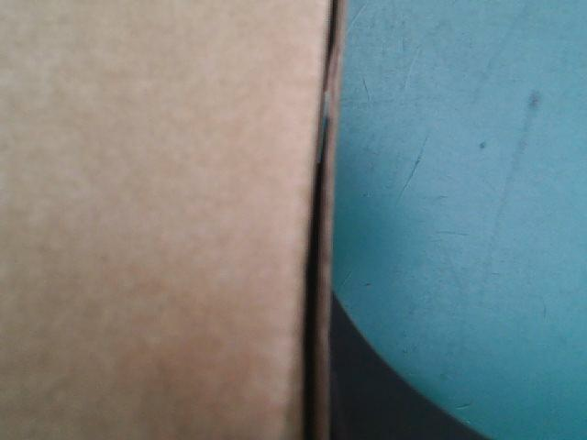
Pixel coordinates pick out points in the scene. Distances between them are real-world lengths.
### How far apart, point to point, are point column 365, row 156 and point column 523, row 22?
Somewhere around 11.5 cm.

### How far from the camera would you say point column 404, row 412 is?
I'd estimate 6.7 cm.

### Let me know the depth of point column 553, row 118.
I'd estimate 26.0 cm.

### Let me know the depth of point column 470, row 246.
About 27.0 cm.

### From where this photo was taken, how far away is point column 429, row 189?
27.2 cm from the camera.

